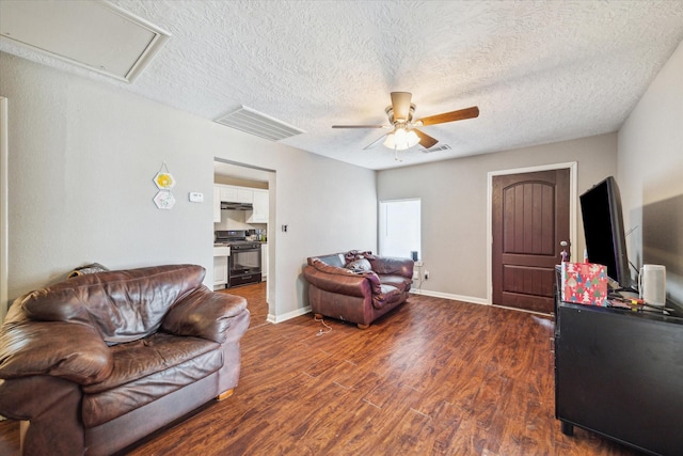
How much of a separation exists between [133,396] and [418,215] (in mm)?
4655

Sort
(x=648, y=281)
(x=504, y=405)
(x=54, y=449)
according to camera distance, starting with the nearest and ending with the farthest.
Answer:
1. (x=54, y=449)
2. (x=648, y=281)
3. (x=504, y=405)

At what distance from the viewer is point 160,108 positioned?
2.55 meters

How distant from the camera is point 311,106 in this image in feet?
8.52

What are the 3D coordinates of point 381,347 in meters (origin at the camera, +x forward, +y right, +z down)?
(2.80, 0.43, 1.28)

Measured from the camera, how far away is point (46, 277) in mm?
1972

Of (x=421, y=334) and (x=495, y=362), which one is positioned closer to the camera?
(x=495, y=362)

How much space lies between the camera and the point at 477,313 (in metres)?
3.86

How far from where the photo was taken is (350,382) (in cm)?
217

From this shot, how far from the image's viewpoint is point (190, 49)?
1773 mm

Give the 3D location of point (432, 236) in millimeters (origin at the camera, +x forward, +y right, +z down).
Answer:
(4812, 1684, 158)

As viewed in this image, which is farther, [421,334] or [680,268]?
[421,334]

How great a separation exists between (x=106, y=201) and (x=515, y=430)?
3530 mm

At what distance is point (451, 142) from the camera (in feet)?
12.1

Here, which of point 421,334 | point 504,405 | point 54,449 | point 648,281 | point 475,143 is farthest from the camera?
point 475,143

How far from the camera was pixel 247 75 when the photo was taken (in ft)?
6.81

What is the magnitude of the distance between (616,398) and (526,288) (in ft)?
9.10

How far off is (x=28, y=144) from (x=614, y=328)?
3999mm

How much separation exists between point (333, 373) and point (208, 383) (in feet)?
3.30

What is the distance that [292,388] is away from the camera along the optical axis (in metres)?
2.10

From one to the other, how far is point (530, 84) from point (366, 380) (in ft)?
9.44

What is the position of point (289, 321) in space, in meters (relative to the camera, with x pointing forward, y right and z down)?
(3.60, -0.72, 1.30)

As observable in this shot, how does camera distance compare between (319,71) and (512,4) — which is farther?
(319,71)
